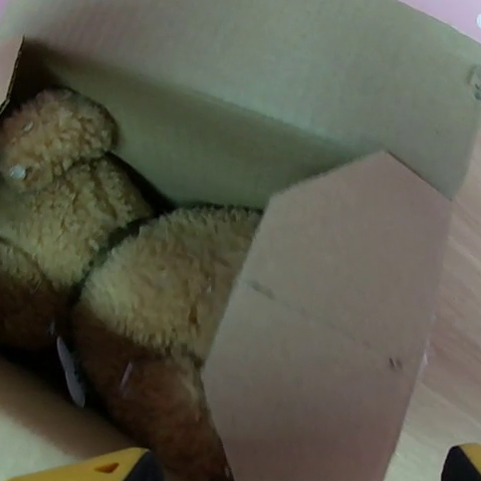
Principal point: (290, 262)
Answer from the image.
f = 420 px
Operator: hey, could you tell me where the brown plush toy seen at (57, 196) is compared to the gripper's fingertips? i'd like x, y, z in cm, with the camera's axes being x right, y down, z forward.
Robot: -11.4, -8.1, 8.0
